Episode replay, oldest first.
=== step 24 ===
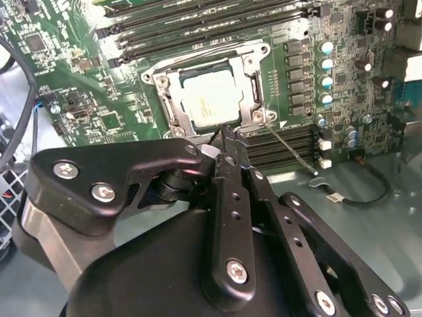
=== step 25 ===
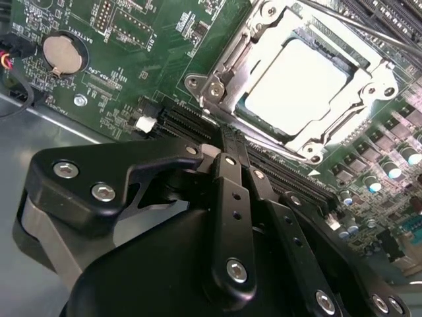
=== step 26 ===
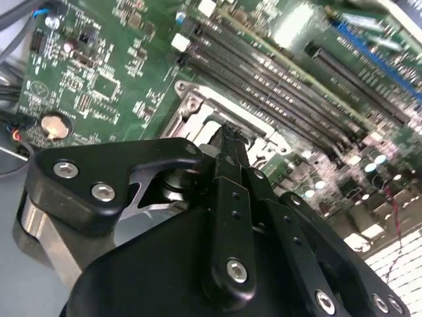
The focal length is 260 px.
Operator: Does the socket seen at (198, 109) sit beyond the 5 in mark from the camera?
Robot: yes
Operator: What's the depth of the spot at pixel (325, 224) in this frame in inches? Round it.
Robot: ~4 in
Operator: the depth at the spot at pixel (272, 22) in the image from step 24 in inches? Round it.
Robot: ~7 in
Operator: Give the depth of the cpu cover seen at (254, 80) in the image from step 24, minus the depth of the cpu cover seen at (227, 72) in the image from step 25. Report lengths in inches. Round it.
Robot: 3 in
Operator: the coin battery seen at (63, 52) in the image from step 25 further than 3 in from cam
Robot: yes
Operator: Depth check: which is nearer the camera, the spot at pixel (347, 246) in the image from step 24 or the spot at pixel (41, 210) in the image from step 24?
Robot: the spot at pixel (41, 210) in the image from step 24
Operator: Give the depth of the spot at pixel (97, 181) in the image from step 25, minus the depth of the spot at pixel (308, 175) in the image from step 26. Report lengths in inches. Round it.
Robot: -6 in
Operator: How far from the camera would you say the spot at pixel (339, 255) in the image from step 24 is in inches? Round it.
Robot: ~4 in
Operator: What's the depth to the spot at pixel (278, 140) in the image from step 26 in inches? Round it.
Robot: ~8 in
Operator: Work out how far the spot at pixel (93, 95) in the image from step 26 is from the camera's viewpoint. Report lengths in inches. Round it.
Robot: ~7 in
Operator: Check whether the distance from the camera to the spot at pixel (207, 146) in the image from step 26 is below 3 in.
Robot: no
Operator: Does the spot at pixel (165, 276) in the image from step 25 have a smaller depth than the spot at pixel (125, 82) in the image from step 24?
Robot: yes
